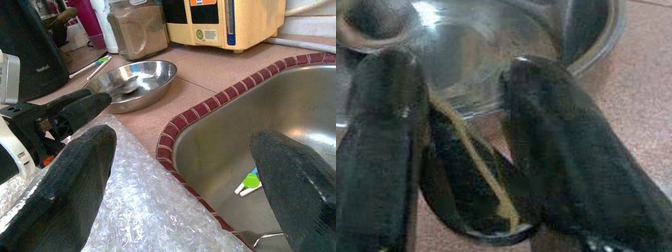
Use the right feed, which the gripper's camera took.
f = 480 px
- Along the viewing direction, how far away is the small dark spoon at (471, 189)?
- 83 mm
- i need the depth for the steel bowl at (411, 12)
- 217 mm
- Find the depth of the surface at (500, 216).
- 78 mm
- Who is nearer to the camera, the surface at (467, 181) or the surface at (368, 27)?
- the surface at (467, 181)
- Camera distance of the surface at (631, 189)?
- 67 mm
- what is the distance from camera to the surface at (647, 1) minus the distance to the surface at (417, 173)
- 178 mm
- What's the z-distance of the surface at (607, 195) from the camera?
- 66 mm
